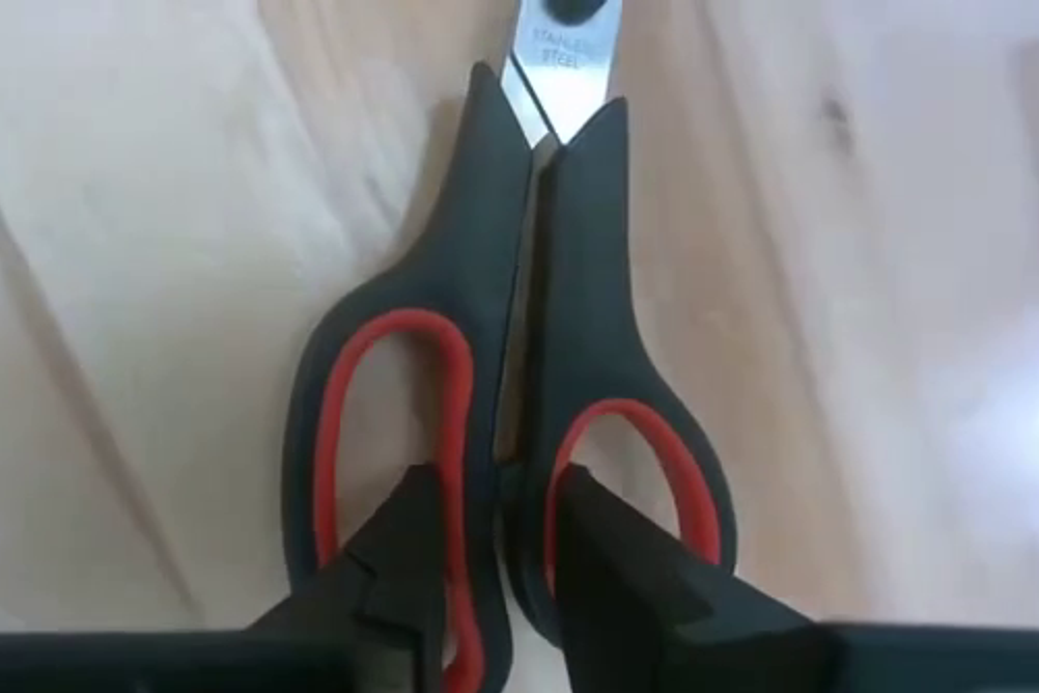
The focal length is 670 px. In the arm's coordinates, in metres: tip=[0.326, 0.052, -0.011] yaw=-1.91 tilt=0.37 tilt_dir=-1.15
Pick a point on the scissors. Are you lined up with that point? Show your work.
Scissors: pixel (509, 395)
Spot straight below the gripper: (490, 489)
Error right in the image ~ 0.002 m
Error up in the image ~ 0.016 m
Image right, in the arm's axes = (cos(yaw), sin(yaw)) = (cos(-1.91), sin(-1.91)) = (-0.333, -0.943)
Image up, in the arm's axes = (-sin(yaw), cos(yaw)) = (0.943, -0.333)
Move = error right * image right + error up * image up = 0.002 * (-0.333, -0.943) + 0.016 * (0.943, -0.333) = (0.014, -0.007) m
New position = tip + move = (0.326, 0.052) + (0.014, -0.007) = (0.340, 0.045) m
Distance to move = sqrt(0.014**2 + (-0.007)**2) = 0.016 m
Lined up (within 0.02 m)? 0.016 < 0.02, so yes
